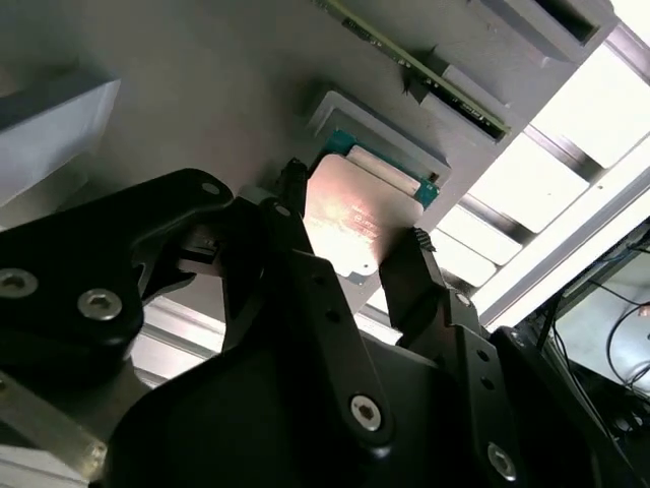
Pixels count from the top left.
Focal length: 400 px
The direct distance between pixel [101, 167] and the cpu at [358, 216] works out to eleven centimetres.
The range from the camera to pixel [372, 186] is fourteen centimetres.
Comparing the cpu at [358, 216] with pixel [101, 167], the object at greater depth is pixel [101, 167].
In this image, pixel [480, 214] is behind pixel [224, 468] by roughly fourteen centimetres.
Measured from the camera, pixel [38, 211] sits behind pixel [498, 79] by three centimetres.
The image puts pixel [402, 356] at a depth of nine centimetres.
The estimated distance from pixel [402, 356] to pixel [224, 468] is five centimetres.
